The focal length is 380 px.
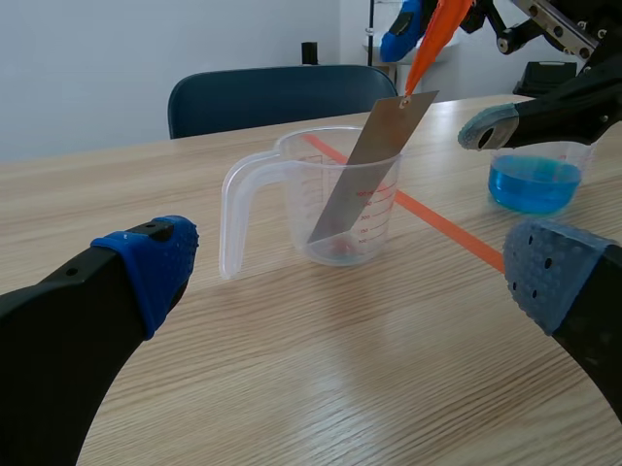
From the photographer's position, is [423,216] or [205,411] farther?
[423,216]

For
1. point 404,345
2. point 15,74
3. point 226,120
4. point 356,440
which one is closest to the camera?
point 356,440

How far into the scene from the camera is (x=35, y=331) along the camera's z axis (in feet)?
0.198

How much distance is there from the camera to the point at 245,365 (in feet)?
0.701

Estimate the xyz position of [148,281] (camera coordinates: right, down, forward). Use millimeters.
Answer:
(-40, 10, 91)

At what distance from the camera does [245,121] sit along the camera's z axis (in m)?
0.699

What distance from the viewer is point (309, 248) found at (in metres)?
0.291

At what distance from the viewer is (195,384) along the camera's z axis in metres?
0.203

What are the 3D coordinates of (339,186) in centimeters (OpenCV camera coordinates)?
(1.6, -3.4, 24.6)

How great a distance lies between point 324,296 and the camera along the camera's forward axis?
26.5 cm

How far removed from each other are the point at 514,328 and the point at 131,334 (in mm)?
224

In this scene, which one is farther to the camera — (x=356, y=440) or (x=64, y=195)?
(x=64, y=195)

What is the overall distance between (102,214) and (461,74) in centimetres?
245.8

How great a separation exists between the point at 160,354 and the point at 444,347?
0.165m

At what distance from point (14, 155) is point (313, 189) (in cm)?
147.6

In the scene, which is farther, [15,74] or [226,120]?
[15,74]

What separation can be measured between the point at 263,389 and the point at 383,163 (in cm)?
15.2

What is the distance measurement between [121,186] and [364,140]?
0.330m

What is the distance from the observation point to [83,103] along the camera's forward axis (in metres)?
1.302

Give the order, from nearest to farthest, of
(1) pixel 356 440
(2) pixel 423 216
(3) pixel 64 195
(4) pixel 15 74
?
1. (1) pixel 356 440
2. (2) pixel 423 216
3. (3) pixel 64 195
4. (4) pixel 15 74

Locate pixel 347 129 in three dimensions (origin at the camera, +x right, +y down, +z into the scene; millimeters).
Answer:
(27, -89, 308)

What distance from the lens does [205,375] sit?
0.208 metres

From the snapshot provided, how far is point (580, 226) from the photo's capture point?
1.119ft
